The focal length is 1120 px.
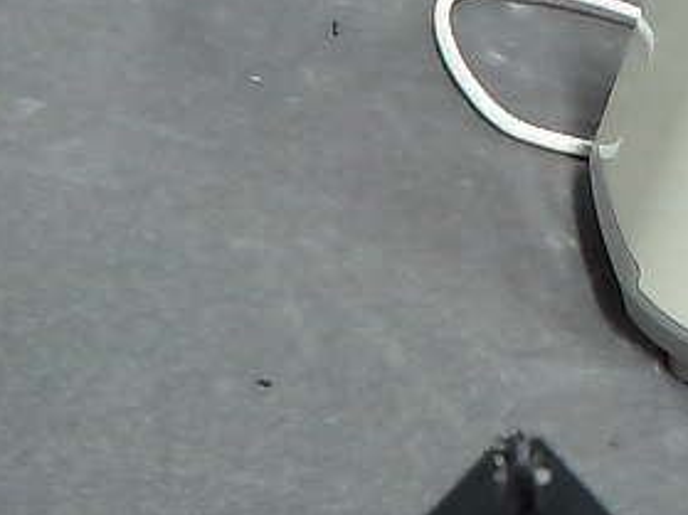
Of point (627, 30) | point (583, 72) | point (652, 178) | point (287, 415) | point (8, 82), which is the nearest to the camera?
point (287, 415)

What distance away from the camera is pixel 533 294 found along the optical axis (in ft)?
1.222

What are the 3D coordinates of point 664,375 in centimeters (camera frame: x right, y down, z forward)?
(10.2, 3.8, 34.8)

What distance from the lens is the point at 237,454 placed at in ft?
0.961

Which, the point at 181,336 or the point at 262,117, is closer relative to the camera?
the point at 181,336

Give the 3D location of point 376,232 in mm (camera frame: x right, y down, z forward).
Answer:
(11, -8, 386)

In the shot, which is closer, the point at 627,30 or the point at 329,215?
the point at 329,215

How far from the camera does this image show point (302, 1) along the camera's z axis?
0.532 m

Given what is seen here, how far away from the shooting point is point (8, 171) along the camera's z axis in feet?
1.234

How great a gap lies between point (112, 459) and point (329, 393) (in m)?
0.061

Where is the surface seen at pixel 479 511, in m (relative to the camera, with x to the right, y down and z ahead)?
(0.013, 0.025, 0.108)

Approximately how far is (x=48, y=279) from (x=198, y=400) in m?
0.062

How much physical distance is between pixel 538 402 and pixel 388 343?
49 millimetres

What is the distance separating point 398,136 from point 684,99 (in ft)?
0.471

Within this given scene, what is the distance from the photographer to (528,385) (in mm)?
333

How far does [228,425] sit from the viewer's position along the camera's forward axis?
30.1 centimetres

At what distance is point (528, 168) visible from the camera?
44.2 cm

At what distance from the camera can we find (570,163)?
0.453 meters

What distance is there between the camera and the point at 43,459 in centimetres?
28.2

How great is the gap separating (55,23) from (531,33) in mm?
228

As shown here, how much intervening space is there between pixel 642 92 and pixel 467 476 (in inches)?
10.65

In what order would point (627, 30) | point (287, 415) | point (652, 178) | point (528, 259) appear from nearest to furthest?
point (287, 415), point (652, 178), point (528, 259), point (627, 30)
